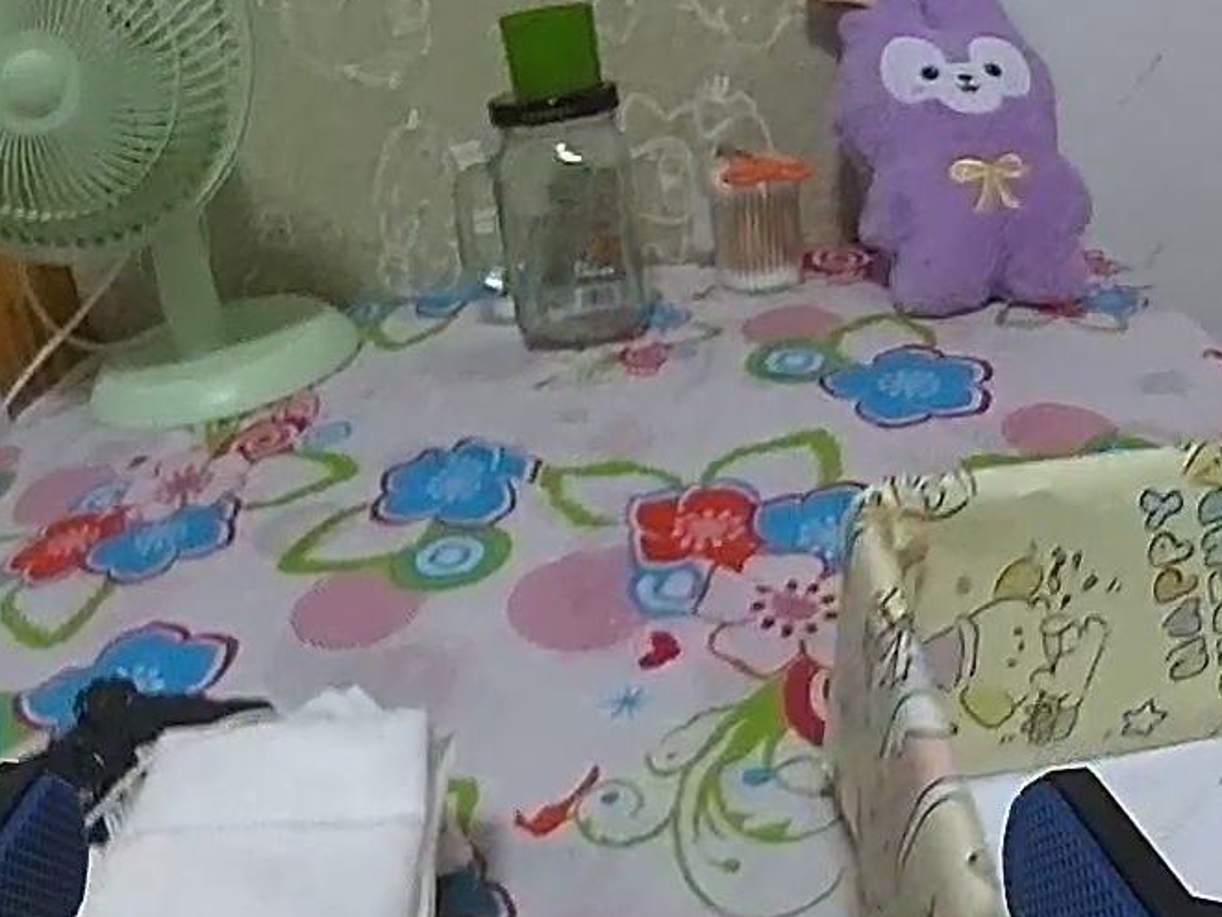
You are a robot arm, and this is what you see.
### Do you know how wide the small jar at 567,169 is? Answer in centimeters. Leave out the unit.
7

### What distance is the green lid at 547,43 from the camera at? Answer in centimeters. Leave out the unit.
58

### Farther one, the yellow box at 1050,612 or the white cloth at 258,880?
yellow box

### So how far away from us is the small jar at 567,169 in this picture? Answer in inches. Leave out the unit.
24

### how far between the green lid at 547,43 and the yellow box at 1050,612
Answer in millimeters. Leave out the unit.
432

